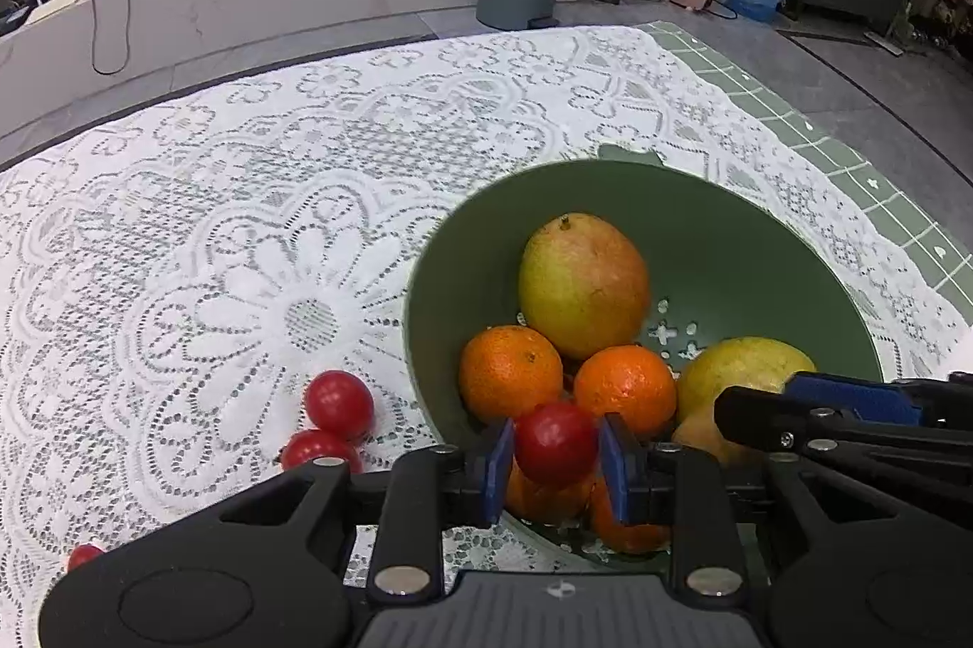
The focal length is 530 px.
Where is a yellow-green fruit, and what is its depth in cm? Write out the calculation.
Pixel: (583, 279)
Edges: (557, 218), (605, 347)
Size in the image = sqrt((605 - 557)^2 + (347 - 218)^2) = 138 px
Real size ≈ 6.3 cm
Depth = focal length * real size / size in the image = 530 * 6.3 / 138 = 24.2 cm
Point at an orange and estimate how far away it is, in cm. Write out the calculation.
Pixel: (630, 382)
Edges: (583, 364), (675, 408)
Size in the image = sqrt((675 - 583)^2 + (408 - 364)^2) = 102 px
Real size ≈ 4.5 cm
Depth = focal length * real size / size in the image = 530 * 4.5 / 102 = 23.4 cm
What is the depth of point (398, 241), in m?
0.311
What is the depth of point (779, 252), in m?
0.252
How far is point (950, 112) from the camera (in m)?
2.124
